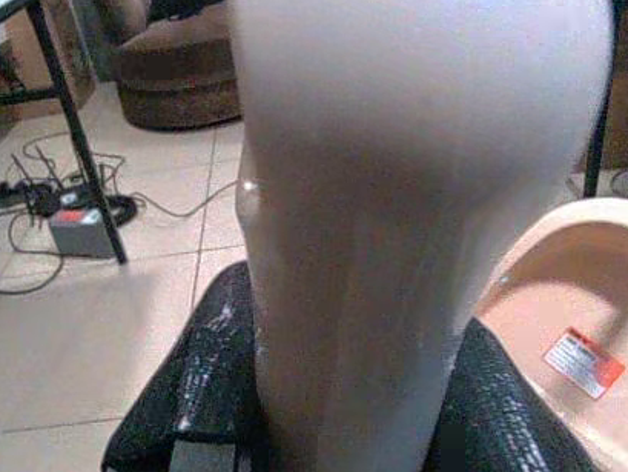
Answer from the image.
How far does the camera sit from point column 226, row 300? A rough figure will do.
Around 7 cm.
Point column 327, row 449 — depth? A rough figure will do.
6 cm or so.
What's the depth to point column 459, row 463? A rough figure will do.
That's 6 cm.
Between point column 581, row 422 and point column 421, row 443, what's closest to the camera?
It's point column 421, row 443.
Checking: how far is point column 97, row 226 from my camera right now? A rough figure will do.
Close to 147 cm.
